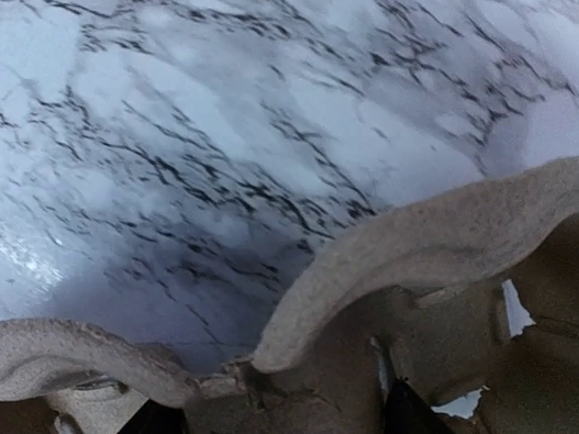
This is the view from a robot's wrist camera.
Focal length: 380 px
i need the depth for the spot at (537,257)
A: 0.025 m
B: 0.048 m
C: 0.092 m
C
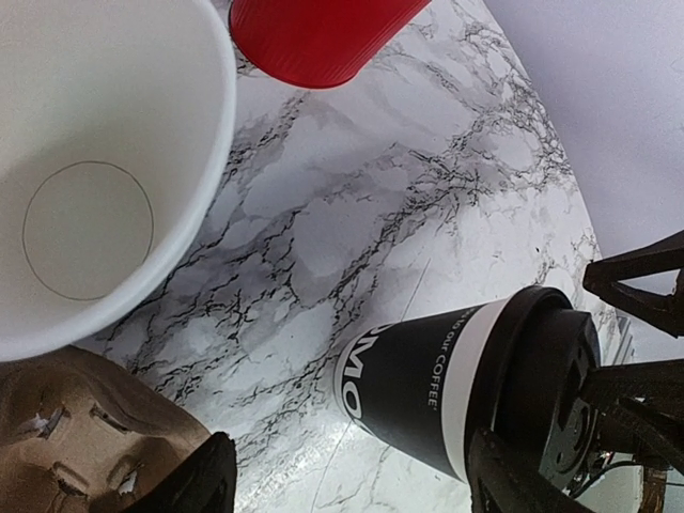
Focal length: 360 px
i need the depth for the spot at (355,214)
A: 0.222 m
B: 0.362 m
A
